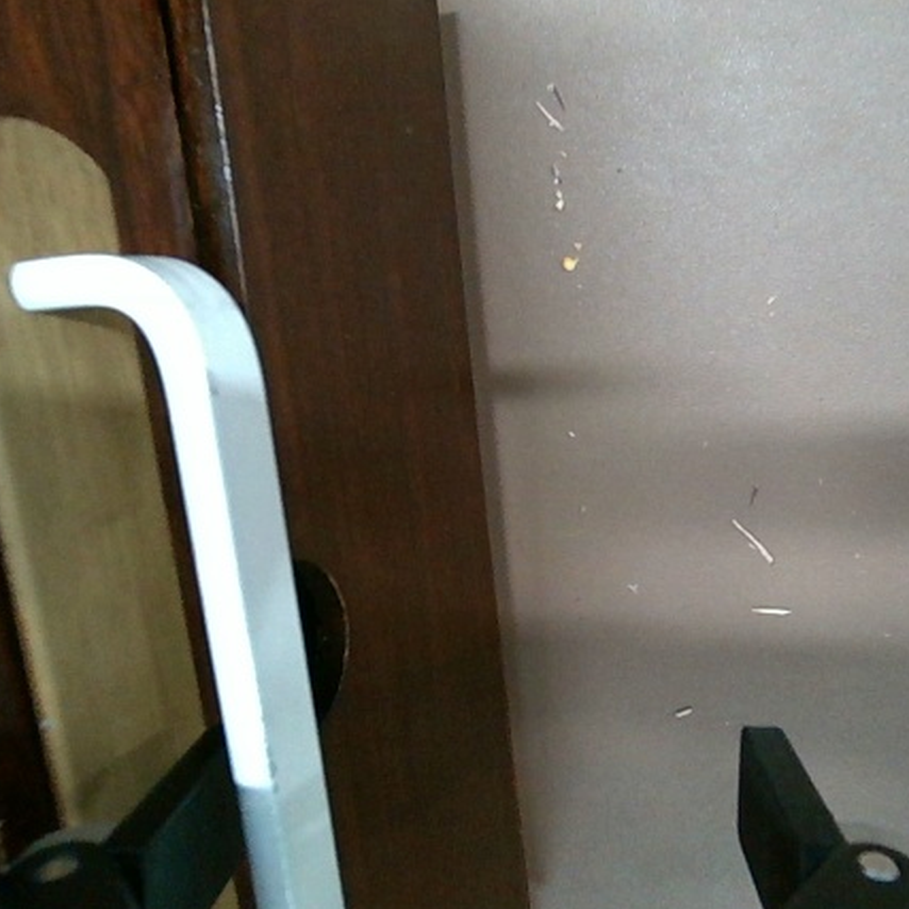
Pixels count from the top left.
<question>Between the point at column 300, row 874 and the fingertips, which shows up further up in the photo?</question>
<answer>the fingertips</answer>
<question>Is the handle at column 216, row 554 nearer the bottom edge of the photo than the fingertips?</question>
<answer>no</answer>
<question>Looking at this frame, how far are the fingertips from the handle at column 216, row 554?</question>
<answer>75 mm</answer>
